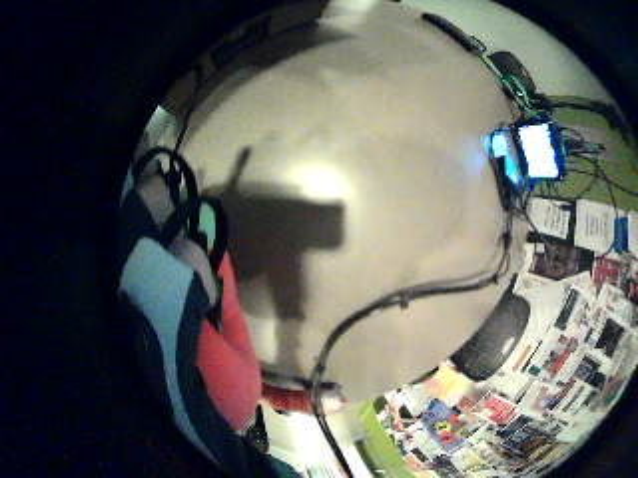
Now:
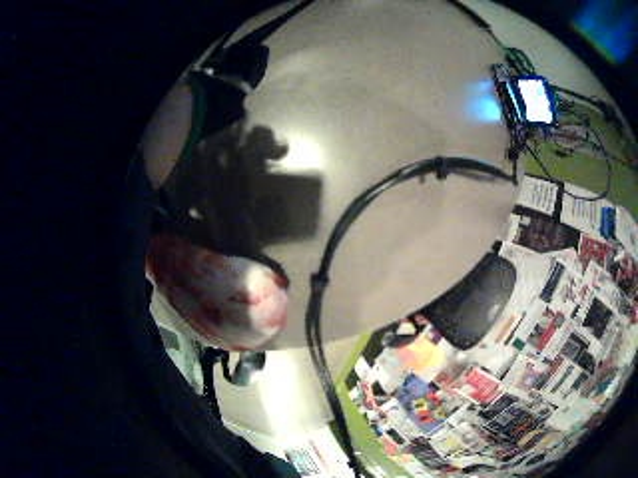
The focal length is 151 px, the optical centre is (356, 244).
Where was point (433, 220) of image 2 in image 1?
[428, 343]
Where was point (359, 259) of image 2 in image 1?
[380, 373]
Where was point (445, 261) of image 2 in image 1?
[441, 351]
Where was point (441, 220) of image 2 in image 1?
[435, 339]
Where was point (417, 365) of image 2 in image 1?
[441, 391]
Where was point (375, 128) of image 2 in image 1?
[387, 330]
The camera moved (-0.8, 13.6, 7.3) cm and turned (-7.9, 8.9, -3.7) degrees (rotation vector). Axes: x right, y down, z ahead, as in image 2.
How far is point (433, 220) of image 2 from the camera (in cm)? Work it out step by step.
In image 1: (428, 343)
Lens distortion: too large to triangulate
Estimated depth ~ 12.5 cm
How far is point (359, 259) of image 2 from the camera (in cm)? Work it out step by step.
In image 1: (380, 373)
Lens distortion: too large to triangulate
Estimated depth ~ 10.6 cm
